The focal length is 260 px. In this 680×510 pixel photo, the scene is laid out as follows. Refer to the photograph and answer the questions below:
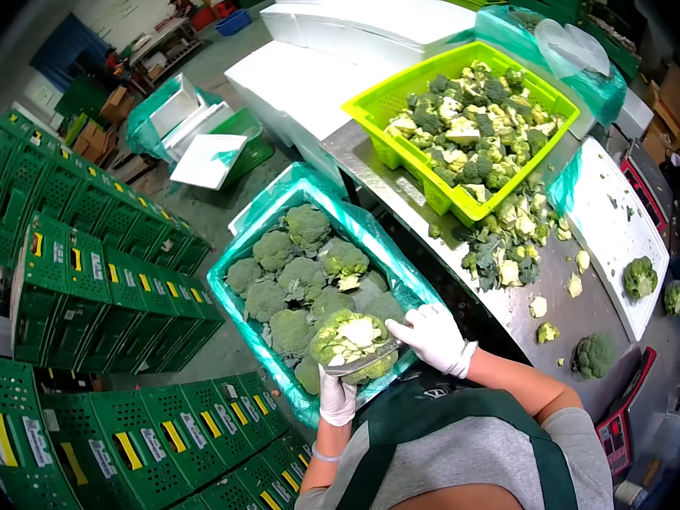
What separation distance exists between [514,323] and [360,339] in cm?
40.0

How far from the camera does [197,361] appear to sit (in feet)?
5.090

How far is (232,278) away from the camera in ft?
2.329

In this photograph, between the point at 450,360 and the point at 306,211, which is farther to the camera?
the point at 306,211

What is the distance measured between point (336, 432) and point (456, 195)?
45.5 centimetres

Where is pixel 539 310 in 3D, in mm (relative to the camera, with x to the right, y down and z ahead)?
(469, 126, 473)

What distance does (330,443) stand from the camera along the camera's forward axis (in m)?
0.351

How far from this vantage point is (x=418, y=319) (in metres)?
0.359

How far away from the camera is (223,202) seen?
1.910 m

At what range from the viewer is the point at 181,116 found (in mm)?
1511

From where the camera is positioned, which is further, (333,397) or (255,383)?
(255,383)

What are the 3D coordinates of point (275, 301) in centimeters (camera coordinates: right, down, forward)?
(-16.8, 12.0, 65.9)

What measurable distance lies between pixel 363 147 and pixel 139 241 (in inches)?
52.65

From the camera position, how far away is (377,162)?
0.688 m

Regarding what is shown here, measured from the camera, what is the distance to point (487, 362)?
1.053 ft

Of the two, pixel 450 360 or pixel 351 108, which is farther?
pixel 351 108

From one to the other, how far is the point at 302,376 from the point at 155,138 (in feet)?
6.583

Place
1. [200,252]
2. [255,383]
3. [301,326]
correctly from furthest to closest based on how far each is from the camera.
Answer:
[200,252], [255,383], [301,326]

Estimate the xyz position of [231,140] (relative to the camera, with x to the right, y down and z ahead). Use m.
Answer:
(-0.746, -0.795, 1.579)

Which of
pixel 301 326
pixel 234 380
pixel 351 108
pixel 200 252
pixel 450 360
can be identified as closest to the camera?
pixel 450 360

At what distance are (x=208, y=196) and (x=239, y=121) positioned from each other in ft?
2.331

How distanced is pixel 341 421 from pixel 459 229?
48.9 centimetres

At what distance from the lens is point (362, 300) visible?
2.258 feet
